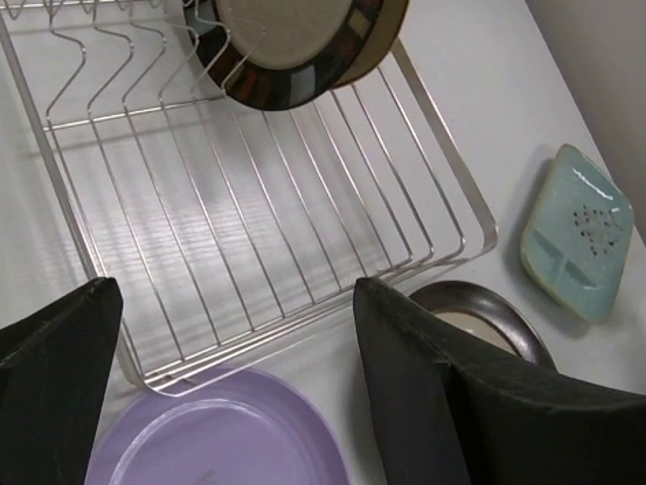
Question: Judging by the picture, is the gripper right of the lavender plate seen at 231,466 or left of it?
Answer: Right.

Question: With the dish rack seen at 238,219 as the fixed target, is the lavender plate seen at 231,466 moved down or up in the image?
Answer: Up.

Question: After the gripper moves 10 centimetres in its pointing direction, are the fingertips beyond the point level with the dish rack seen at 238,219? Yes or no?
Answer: No.

